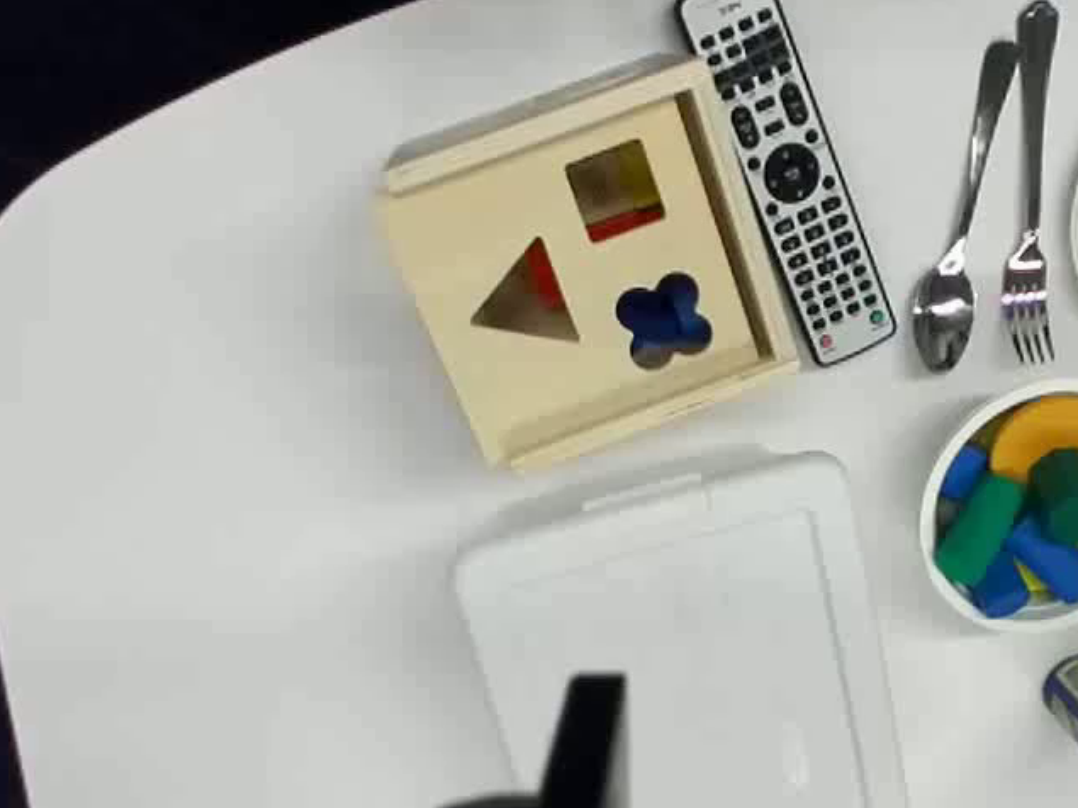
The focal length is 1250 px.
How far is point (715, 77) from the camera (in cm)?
62.3
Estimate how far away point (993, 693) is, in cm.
81.8
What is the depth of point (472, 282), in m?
0.56
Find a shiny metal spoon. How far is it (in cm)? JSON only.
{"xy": [944, 287], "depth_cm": 69.1}
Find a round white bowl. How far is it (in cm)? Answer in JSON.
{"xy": [1034, 618], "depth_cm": 73.9}
